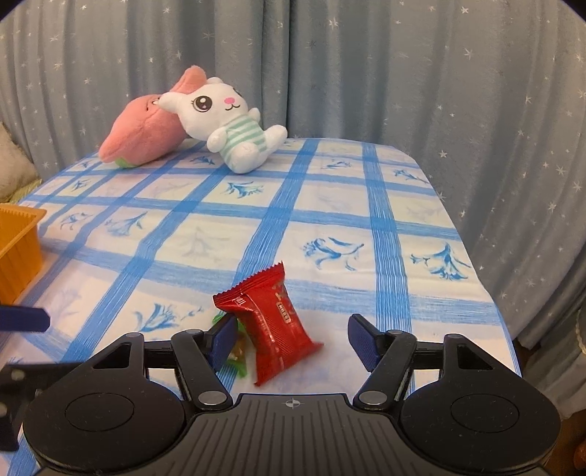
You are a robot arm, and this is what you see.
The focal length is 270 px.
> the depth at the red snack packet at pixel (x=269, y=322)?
approximately 5.4 in
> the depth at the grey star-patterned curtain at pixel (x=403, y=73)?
approximately 18.7 in
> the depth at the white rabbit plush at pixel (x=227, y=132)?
approximately 13.8 in
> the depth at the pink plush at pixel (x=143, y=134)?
approximately 14.9 in
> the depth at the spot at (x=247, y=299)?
approximately 5.6 in
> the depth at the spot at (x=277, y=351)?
approximately 5.1 in
